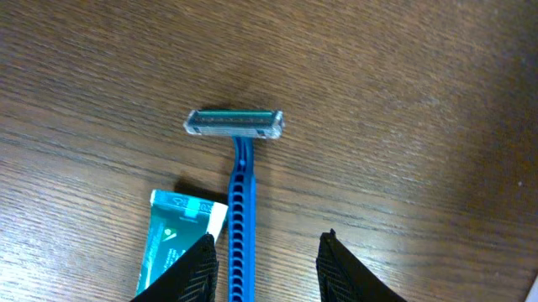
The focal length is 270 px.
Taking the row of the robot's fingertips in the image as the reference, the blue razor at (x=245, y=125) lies above it.
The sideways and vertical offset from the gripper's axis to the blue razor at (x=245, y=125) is 0.9cm to the left and 3.4cm up.
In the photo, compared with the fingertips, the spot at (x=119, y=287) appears lower.
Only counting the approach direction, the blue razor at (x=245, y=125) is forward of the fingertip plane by 3.1cm.
